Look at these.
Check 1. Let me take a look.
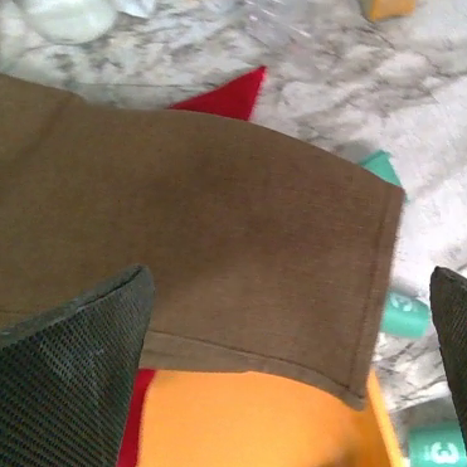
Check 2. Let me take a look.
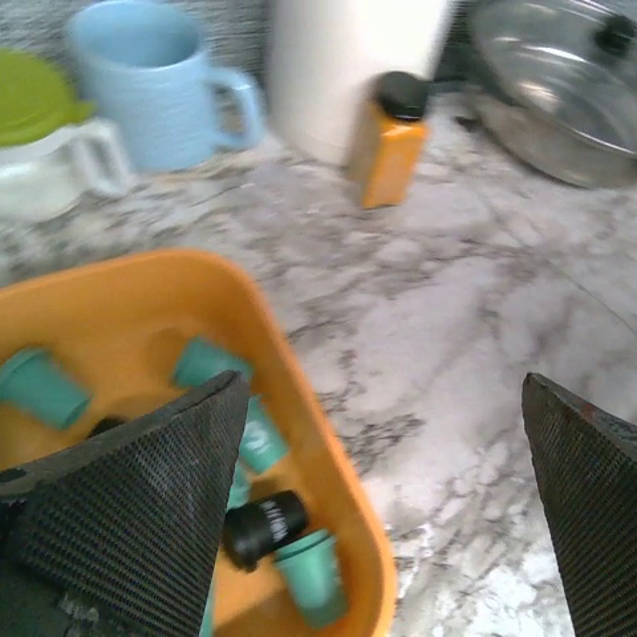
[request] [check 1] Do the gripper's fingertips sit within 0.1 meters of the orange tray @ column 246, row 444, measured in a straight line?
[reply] no
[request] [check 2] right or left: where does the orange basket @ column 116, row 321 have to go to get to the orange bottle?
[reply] right
